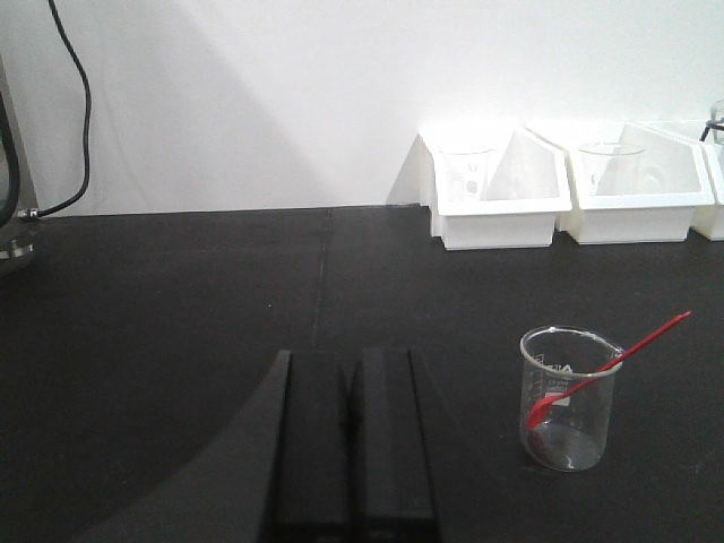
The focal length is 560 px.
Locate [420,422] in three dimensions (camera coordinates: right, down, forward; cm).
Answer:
(1.1, 2.8, 9.0)

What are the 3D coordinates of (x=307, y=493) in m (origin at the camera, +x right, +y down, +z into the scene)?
(-0.006, 0.034, 0.078)

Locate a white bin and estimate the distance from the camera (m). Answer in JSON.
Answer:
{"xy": [715, 206], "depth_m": 0.656}

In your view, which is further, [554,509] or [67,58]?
[67,58]

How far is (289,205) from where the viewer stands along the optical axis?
871mm

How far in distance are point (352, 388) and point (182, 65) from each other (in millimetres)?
786

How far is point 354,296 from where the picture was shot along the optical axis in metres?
0.573

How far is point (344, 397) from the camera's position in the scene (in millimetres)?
100

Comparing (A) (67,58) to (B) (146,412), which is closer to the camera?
(B) (146,412)

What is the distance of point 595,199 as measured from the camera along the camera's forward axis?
642 millimetres

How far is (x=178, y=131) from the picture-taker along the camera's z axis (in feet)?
2.725

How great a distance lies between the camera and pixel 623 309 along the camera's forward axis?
0.529 m

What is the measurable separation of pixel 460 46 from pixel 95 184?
57.9cm

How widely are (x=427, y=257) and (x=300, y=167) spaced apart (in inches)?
11.27

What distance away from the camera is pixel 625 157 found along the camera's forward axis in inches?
26.96

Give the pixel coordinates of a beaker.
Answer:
(570, 437)

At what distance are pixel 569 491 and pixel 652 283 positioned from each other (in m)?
0.325

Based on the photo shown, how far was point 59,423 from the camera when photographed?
39.4 centimetres

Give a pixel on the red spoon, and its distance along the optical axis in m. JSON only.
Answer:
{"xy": [611, 363], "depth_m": 0.330}

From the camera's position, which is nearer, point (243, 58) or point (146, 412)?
point (146, 412)
